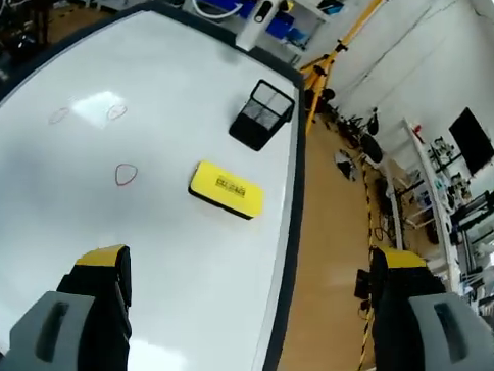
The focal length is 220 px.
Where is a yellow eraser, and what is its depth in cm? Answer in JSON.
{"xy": [215, 185], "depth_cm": 29.6}
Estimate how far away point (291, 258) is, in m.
0.32
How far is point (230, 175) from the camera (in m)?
0.32
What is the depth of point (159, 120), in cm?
34.1
